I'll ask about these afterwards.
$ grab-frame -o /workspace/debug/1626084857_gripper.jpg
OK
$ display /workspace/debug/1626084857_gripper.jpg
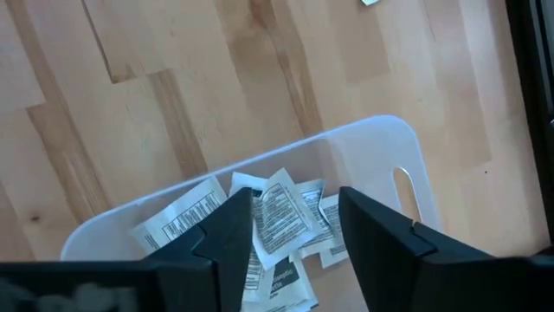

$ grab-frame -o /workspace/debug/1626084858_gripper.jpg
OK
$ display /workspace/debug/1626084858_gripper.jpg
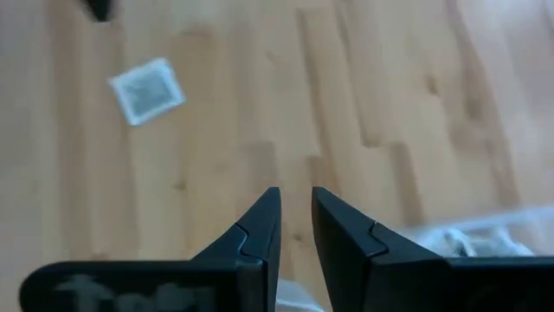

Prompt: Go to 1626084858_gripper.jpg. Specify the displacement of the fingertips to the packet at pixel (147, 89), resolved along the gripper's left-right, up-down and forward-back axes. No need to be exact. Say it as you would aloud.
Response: left one hundred thirty-seven millimetres; up eighteen millimetres; forward one hundred eighty-five millimetres

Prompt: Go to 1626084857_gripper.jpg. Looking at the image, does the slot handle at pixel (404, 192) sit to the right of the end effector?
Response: yep

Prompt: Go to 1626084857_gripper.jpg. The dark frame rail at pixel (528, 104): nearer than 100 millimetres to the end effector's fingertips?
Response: nope

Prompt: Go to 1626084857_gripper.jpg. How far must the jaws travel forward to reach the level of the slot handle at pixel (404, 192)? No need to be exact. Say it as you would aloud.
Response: one hundred thirty-two millimetres

